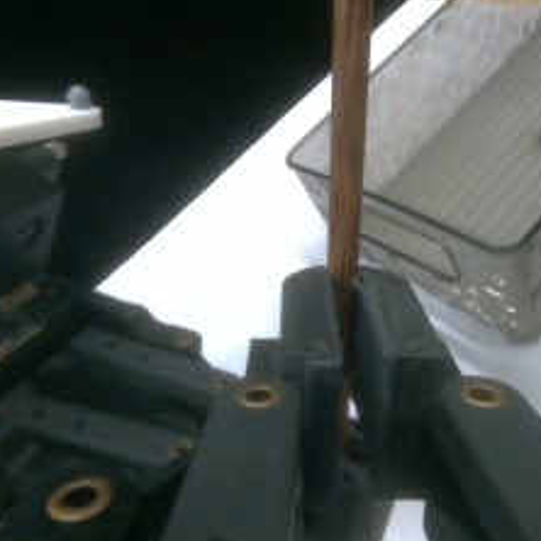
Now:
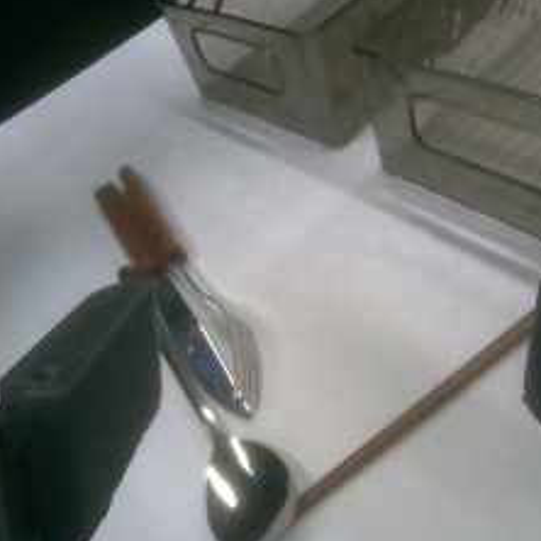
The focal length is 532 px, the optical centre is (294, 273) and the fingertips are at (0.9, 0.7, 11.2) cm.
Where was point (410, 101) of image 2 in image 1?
out of view
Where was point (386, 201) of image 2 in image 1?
out of view
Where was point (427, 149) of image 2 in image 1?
out of view
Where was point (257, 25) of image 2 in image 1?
[439, 226]
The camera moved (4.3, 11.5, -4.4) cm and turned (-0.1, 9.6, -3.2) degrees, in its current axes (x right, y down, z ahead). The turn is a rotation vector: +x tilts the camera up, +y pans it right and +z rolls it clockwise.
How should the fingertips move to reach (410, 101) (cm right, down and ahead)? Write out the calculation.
In image 1: out of view, so can't triangulate
Estimated depth ≈ 24.2 cm
Right of the camera = (x − centre x) × depth / focal length = (410 − 294) × 24.2 / 532 = 5.3 cm
Down from the camera = (y − centre y) × depth / focal length = (101 − 273) × 24.2 / 532 = -7.8 cm
Offset = (right, down, depth) − fingertips = (5.3, -7.8, 24.2) − (0.9, 0.7, 11.2) = (4.4, -8.5, 13.0) cm
Between the fingers? no
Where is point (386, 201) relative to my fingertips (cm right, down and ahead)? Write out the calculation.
In image 1: out of view, so can't triangulate
Estimated depth ≈ 28.7 cm
Right of the camera = (x − centre x) × depth / focal length = (386 − 294) × 28.7 / 532 = 5.0 cm
Down from the camera = (y − centre y) × depth / focal length = (201 − 273) × 28.7 / 532 = -3.9 cm
Offset = (right, down, depth) − fingertips = (5.0, -3.9, 28.7) − (0.9, 0.7, 11.2) = (4.1, -4.6, 17.5) cm
Between the fingers? no
